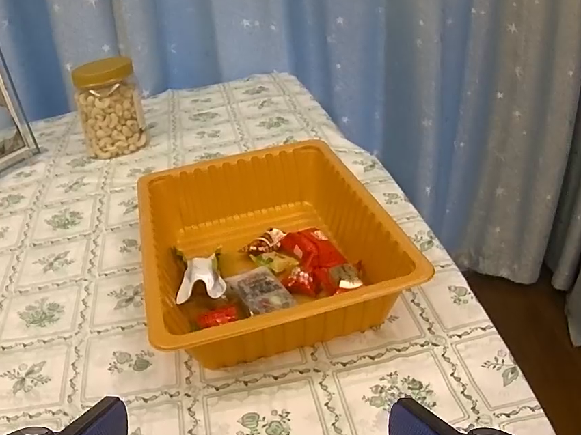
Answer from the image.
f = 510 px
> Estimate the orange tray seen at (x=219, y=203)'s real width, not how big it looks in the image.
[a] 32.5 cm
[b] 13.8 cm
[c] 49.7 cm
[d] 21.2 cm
[d]
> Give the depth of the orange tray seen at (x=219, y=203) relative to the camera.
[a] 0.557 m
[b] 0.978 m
[a]
